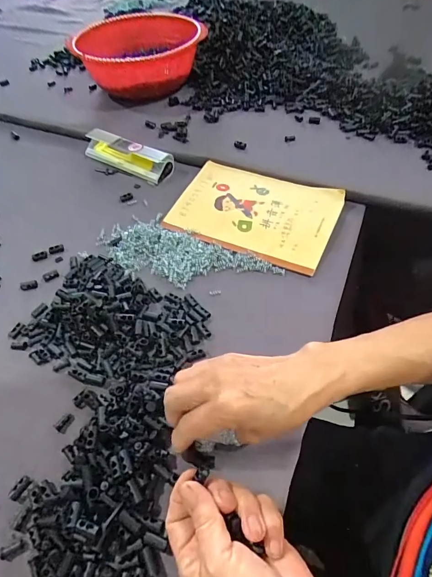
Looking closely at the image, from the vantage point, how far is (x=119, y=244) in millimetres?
468

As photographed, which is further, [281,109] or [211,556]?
[281,109]

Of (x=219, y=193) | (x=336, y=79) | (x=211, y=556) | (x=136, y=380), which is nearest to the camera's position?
(x=211, y=556)

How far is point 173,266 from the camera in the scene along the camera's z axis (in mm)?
439

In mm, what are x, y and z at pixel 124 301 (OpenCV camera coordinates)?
(-100, 14, 397)

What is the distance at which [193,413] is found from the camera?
280 millimetres

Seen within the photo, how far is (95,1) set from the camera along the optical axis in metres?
1.07

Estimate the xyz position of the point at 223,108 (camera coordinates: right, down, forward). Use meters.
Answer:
(0.014, -0.318, 0.638)

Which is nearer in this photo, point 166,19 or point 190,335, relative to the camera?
point 190,335

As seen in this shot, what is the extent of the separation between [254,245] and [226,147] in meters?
0.20

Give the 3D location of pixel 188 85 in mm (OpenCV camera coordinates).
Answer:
(-52, -379, 671)

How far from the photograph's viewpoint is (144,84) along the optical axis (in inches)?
25.14

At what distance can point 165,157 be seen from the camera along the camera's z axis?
551 millimetres

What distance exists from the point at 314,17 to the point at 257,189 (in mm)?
644

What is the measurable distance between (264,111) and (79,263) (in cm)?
42.5

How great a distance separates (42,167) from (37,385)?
1.410 ft

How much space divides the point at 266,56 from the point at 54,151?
17.43 inches

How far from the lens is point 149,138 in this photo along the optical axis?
597 millimetres

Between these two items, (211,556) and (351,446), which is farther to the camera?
(351,446)

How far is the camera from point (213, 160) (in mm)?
555

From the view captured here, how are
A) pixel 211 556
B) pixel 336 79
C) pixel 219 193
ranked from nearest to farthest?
pixel 211 556, pixel 219 193, pixel 336 79

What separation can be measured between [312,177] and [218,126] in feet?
0.57

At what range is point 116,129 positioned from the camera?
60.0cm
